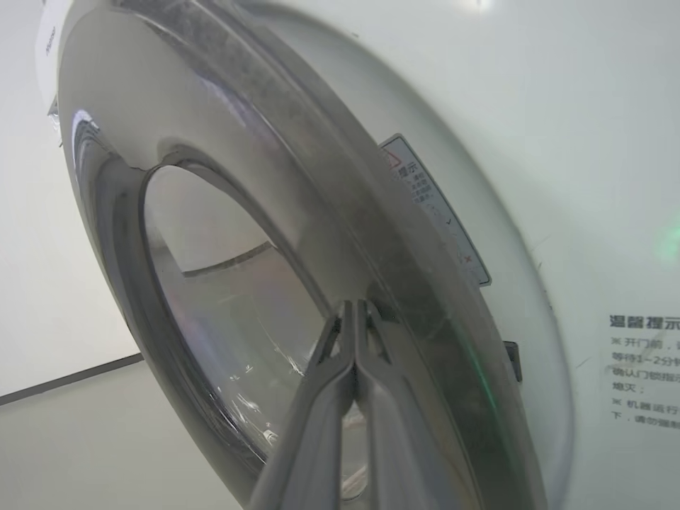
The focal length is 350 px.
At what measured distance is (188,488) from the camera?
2.452 feet

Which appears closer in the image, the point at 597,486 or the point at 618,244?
the point at 618,244

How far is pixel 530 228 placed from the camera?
0.111 meters

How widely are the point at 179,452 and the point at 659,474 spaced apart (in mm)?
1018

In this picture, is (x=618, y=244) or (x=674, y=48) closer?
(x=674, y=48)

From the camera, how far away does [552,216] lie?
105 mm

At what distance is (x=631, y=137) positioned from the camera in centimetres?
8.6

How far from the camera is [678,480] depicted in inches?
4.14

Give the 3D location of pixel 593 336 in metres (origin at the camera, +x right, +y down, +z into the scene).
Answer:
(0.081, 0.026, 0.108)

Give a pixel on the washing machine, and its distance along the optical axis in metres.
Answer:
(634, 142), 0.086 metres

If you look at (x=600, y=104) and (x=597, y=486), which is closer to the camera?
(x=600, y=104)

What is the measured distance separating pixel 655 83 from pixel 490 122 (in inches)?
1.56

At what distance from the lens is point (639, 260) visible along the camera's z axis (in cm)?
9.4

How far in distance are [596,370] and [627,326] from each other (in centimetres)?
2.0

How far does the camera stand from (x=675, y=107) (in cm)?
7.9

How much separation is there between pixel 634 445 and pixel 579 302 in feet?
0.178

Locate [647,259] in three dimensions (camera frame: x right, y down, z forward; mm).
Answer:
(85, 1, 92)

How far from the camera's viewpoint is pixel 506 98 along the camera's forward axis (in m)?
0.103
